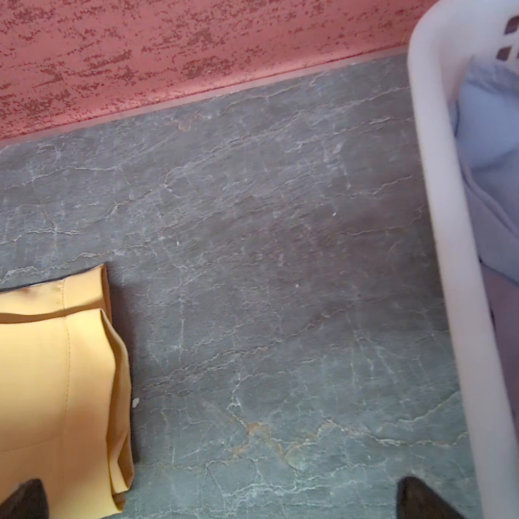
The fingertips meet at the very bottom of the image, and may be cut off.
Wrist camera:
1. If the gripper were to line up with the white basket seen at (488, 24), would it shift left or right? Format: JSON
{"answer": "right"}
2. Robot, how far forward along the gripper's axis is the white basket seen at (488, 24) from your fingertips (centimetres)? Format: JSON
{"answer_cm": 15.8}
